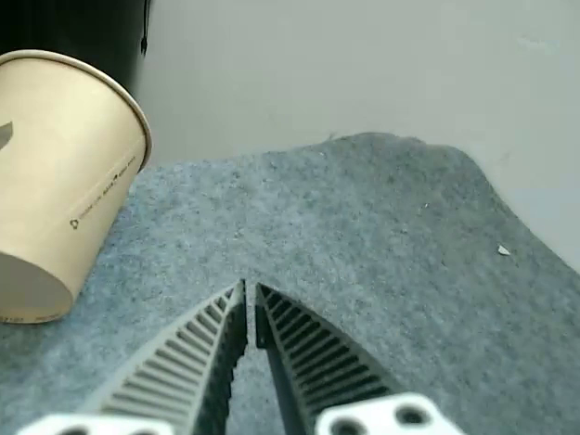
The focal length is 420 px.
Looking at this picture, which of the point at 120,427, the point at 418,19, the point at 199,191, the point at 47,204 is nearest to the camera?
the point at 120,427

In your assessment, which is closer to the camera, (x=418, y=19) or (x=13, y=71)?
(x=13, y=71)

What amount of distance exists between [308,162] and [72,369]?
0.590 ft

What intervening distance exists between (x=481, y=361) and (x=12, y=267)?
19.5 cm

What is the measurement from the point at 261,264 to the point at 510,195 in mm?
205

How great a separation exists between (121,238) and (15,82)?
0.246ft

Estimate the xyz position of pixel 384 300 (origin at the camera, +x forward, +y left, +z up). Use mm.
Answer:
(209, -47, -41)

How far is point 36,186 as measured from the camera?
13.3 centimetres

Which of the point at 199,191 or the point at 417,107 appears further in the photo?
the point at 417,107

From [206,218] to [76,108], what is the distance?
83 mm

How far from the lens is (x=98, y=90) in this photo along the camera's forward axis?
15.8cm

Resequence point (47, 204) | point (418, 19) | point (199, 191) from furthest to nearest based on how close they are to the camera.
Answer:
1. point (418, 19)
2. point (199, 191)
3. point (47, 204)

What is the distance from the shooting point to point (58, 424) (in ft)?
0.234

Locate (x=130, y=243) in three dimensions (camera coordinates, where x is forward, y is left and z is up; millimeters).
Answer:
(191, 72, -12)

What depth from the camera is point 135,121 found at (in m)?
0.173

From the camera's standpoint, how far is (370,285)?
0.702ft

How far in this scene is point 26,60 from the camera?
15.2 cm

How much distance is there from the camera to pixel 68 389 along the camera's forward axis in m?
0.143

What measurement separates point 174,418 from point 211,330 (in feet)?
0.086

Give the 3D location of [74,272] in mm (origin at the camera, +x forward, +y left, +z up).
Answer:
(139, 71, -18)

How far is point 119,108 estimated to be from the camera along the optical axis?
0.164 m

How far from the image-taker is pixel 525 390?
0.200 m

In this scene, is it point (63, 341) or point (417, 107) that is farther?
point (417, 107)
